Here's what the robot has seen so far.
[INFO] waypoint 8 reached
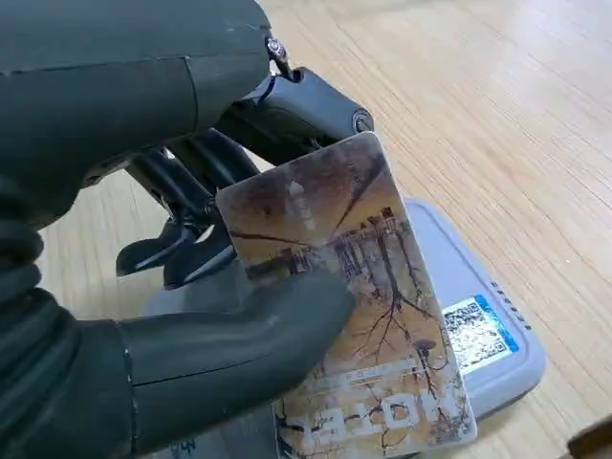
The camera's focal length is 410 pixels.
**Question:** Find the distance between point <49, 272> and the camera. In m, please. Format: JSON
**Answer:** {"value_m": 0.20}

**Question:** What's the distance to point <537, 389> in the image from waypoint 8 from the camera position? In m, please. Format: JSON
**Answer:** {"value_m": 0.16}

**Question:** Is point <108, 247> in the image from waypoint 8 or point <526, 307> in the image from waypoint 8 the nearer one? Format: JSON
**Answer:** {"value": "point <526, 307> in the image from waypoint 8"}

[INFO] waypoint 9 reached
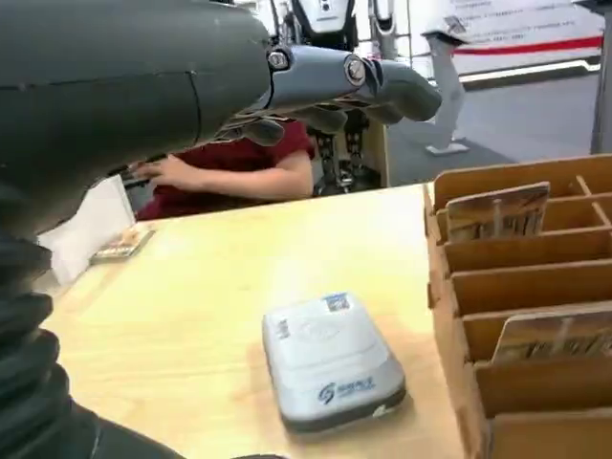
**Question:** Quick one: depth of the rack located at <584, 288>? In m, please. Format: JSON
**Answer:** {"value_m": 0.22}

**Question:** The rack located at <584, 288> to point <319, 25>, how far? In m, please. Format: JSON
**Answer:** {"value_m": 2.14}

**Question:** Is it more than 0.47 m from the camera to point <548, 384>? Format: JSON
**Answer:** {"value": false}

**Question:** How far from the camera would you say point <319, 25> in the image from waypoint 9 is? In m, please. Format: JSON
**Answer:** {"value_m": 2.07}

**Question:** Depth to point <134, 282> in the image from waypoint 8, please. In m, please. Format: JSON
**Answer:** {"value_m": 0.20}

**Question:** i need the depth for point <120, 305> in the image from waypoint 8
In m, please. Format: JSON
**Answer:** {"value_m": 0.19}

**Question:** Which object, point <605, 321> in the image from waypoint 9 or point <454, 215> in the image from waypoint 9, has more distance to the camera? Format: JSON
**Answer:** {"value": "point <454, 215> in the image from waypoint 9"}

